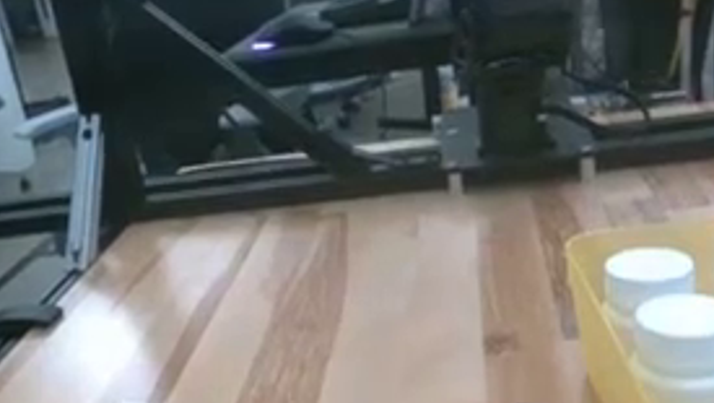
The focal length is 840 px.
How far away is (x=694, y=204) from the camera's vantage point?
2.092ft

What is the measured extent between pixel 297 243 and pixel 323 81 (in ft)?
2.031

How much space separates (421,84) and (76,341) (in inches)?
31.86

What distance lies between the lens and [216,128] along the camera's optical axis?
81.4 cm

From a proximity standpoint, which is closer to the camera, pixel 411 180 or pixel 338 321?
pixel 338 321

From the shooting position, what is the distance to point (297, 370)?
47.8 cm

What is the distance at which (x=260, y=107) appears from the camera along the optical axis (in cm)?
74.7

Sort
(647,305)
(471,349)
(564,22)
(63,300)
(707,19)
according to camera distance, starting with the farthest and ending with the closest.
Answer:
1. (707,19)
2. (564,22)
3. (63,300)
4. (471,349)
5. (647,305)

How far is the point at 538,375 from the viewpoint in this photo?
0.441 m

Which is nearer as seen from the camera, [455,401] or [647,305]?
[647,305]

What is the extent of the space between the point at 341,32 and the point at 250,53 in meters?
0.140

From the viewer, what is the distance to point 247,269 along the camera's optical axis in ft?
2.106

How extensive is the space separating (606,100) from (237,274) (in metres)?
0.423

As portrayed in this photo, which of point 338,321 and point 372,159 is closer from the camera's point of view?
point 338,321

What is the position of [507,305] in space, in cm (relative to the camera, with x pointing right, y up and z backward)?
(9.0, -6.4, -52.4)

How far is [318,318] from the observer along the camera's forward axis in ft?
1.770

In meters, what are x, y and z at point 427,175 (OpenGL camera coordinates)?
(0.058, 0.021, -0.757)

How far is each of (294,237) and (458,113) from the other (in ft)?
0.788

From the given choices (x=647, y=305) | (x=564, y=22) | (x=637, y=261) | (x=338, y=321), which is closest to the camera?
(x=647, y=305)

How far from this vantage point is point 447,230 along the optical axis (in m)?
0.660

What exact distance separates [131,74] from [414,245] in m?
0.317

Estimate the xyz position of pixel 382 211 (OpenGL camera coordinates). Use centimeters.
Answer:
(2.0, -1.0, -72.4)

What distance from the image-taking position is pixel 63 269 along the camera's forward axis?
27.91 inches
